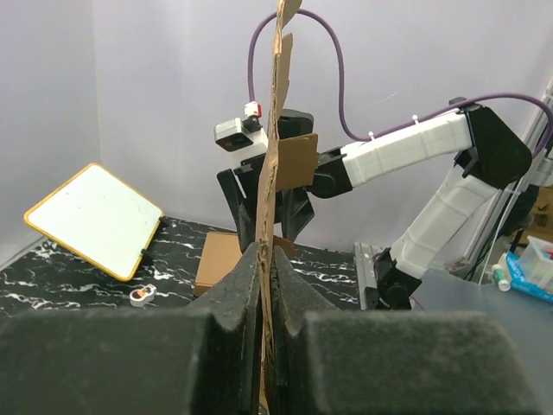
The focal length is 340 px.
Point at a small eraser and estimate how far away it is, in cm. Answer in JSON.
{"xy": [141, 296], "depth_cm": 62.3}
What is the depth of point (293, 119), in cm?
49.3
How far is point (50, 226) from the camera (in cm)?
59.2
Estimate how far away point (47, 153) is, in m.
0.76
